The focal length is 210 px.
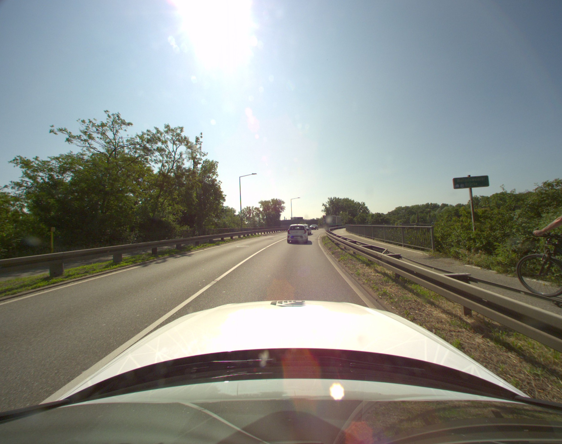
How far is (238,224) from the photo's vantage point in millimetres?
30490

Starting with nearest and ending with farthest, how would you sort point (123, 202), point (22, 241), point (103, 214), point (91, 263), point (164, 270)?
point (164, 270) → point (91, 263) → point (22, 241) → point (103, 214) → point (123, 202)

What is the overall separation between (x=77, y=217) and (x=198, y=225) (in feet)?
34.7

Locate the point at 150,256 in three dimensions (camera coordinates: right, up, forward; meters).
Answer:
(-5.82, -1.53, 9.08)

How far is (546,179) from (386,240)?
739 cm

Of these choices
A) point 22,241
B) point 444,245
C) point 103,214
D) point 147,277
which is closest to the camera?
point 147,277

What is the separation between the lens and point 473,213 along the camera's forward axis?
6850 millimetres

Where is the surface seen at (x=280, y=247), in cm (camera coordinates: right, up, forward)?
(-27, -165, 1343)

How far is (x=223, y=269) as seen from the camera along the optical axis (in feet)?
22.8

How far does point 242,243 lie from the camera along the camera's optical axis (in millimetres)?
15762

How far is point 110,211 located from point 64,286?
9910mm

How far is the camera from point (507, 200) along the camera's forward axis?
6.13m

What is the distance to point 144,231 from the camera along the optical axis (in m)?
15.4

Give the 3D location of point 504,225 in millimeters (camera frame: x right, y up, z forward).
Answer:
(5986, -134, 5747)

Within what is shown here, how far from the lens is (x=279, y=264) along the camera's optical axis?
771 cm

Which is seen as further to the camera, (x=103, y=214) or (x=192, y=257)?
(x=103, y=214)

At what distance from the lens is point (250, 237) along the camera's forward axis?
2205cm

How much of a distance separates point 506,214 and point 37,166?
70.7 feet

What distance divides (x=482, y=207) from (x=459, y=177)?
4.91 feet

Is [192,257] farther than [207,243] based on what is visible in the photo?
No

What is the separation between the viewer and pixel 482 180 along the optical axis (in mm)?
6439

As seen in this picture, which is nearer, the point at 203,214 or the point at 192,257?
the point at 192,257

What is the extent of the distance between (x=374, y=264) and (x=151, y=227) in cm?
1617
